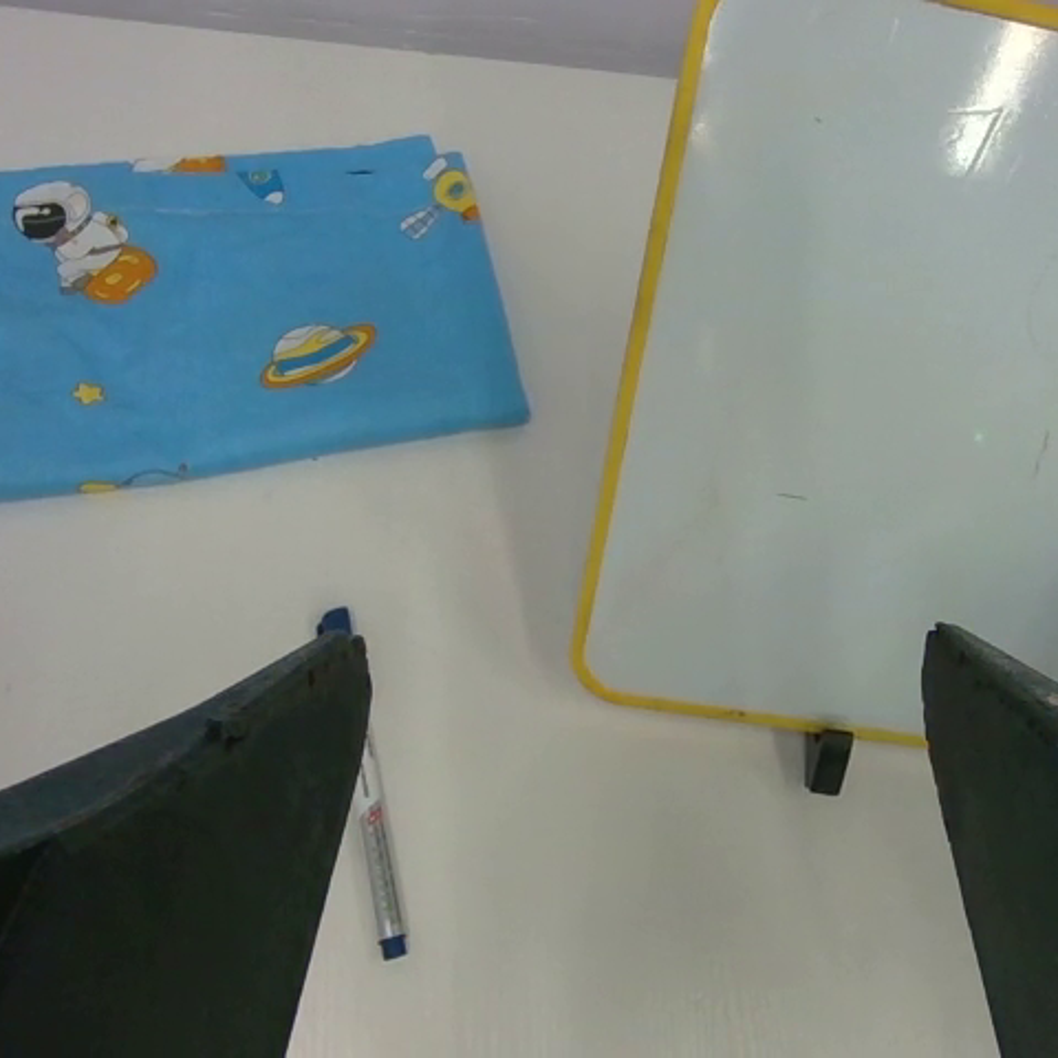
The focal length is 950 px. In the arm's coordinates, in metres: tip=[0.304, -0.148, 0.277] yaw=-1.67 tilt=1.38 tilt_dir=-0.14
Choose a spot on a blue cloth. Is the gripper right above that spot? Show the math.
Blue cloth: at (135, 325)
Where the gripper would land: (513, 885)
Offset right in the image ≈ -0.190 m
Offset up in the image ≈ 0.239 m
Image right, in the arm's axes = (cos(yaw), sin(yaw)) = (cos(-1.67), sin(-1.67)) = (-0.099, -0.995)
Image up, in the arm's axes = (-sin(yaw), cos(yaw)) = (0.995, -0.099)
Move = offset right × image right + offset up × image up = -0.190 × (-0.099, -0.995) + 0.239 × (0.995, -0.099) = (0.257, 0.165) m
New position = tip + move = (0.304, -0.148) + (0.257, 0.165) = (0.561, 0.017) m
Distance to move = √(0.257² + 0.165²) = 0.305 m
Lined up (within 0.02 m)? 0.305 ≥ 0.02, so no
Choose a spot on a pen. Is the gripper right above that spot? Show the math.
Pen: at (395, 913)
Where the gripper would land: (513, 885)
Offset right in the image ≈ -0.044 m
Offset up in the image ≈ -0.011 m
Image right, in the arm's axes = (cos(yaw), sin(yaw)) = (cos(-1.67), sin(-1.67)) = (-0.099, -0.995)
Image up, in the arm's axes = (-sin(yaw), cos(yaw)) = (0.995, -0.099)
Move = offset right × image right + offset up × image up = -0.044 × (-0.099, -0.995) + (-0.011) × (0.995, -0.099) = (-0.007, 0.045) m
New position = tip + move = (0.304, -0.148) + (-0.007, 0.045) = (0.297, -0.103) m
Distance to move = √((-0.007)² + 0.045²) = 0.046 m
Lined up (within 0.02 m)? 0.046 ≥ 0.02, so no
